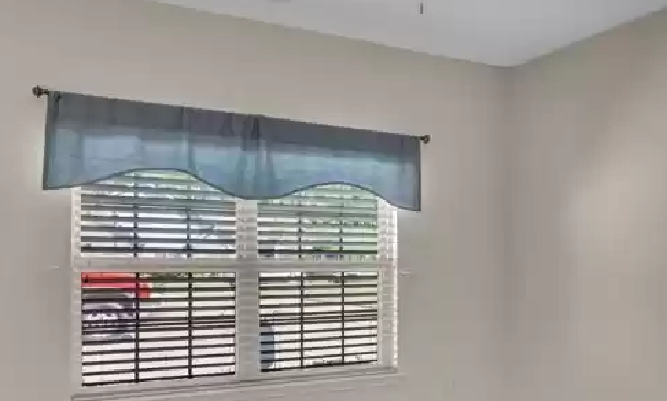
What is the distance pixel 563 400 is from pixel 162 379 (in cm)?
242

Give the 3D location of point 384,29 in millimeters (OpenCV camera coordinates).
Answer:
(310, -992, 4202)

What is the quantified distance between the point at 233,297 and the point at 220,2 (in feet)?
5.19

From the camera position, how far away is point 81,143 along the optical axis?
3621 millimetres

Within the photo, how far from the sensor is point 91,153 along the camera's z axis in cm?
363

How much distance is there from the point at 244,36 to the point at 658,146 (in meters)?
2.36

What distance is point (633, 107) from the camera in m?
3.90

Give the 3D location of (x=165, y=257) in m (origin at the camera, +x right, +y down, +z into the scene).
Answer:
(-0.88, 0.31, 3.84)

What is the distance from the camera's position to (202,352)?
3.90 m

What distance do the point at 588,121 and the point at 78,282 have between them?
3002mm

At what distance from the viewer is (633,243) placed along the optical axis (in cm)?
384

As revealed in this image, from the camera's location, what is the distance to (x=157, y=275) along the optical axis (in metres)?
3.82

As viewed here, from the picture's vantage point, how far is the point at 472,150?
473 cm

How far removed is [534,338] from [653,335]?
99 cm

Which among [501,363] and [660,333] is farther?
[501,363]

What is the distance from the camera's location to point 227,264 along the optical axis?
13.0 feet

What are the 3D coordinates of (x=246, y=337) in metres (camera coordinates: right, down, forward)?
(-0.49, 0.78, 4.02)

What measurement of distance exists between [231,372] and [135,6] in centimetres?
201

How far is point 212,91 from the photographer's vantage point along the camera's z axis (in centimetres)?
399

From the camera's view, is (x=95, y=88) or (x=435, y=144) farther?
(x=435, y=144)
